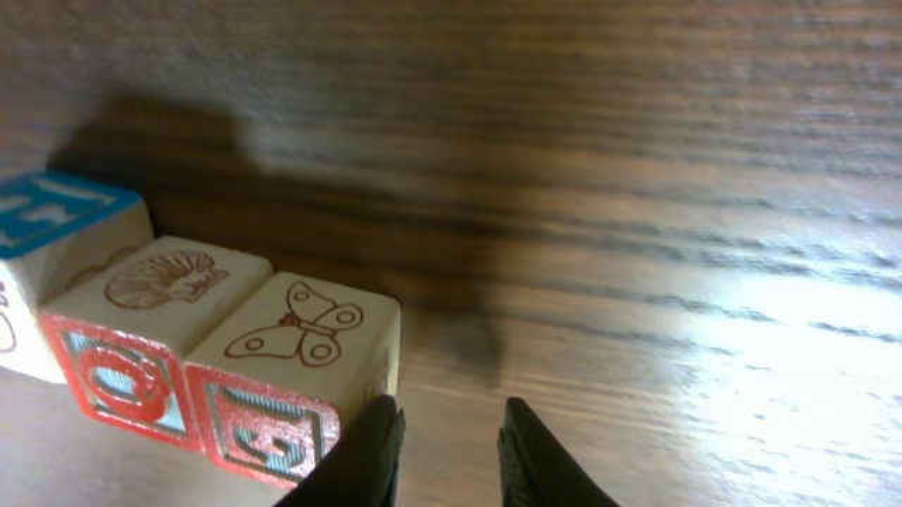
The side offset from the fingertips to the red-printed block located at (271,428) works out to 31 millimetres to the left.
